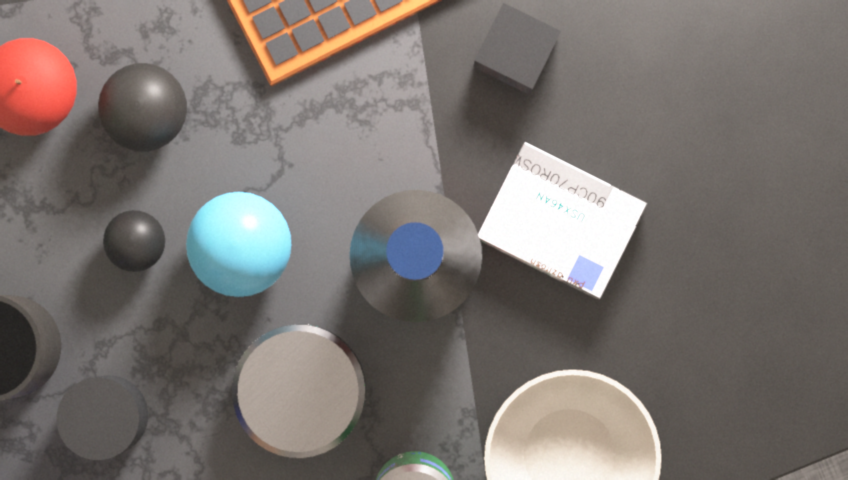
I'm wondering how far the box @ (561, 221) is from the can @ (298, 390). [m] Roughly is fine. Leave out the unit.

0.2

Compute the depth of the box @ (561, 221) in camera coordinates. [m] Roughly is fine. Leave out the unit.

1.5

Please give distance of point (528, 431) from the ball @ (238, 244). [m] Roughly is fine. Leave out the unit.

0.2

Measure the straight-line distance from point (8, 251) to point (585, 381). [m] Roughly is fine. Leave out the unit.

0.4

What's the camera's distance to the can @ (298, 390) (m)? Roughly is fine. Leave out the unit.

1.5

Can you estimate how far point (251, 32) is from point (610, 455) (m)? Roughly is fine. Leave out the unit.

0.4

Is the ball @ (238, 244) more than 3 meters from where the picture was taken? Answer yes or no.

no

